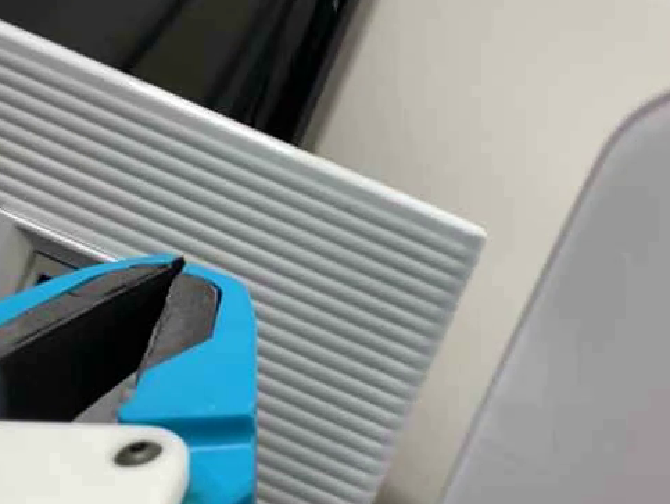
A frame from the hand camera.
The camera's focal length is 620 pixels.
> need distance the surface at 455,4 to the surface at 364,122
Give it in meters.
0.08
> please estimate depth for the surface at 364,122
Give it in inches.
13
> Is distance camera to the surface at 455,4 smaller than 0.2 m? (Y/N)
N.
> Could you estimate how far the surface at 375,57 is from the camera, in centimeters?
33
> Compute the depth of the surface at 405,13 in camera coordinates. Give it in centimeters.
33
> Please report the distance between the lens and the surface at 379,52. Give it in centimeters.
33
